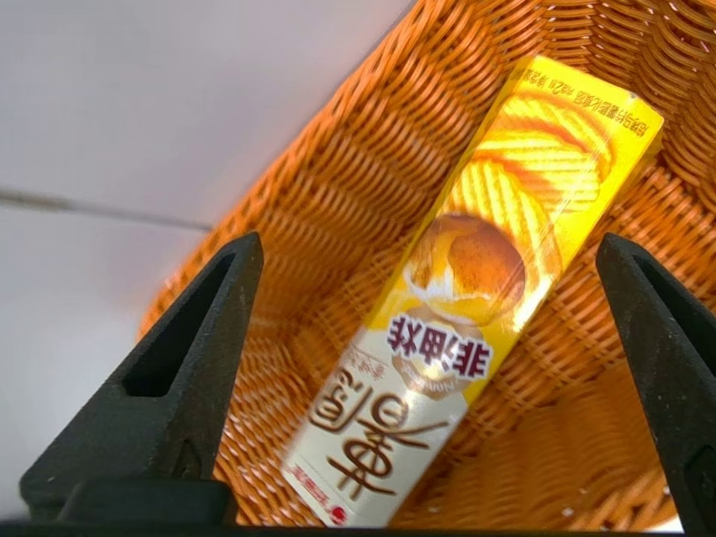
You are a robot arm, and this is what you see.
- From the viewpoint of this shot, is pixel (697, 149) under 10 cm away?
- no
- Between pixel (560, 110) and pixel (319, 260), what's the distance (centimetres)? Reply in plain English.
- A straight line from pixel (560, 110) to pixel (319, 260) would be 14.4 cm long.
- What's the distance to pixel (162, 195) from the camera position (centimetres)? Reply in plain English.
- The distance between the lens and pixel (162, 195) is 21.1 cm.
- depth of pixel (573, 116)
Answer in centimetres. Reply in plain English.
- Pixel (573, 116) lies at roughly 18.4 cm from the camera.
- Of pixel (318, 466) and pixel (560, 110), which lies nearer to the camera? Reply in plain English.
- Of pixel (560, 110) and pixel (318, 466), the one nearer the lens is pixel (560, 110).
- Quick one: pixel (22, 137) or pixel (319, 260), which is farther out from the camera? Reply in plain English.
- When pixel (319, 260) and pixel (22, 137) are compared by camera distance, the farther is pixel (319, 260).
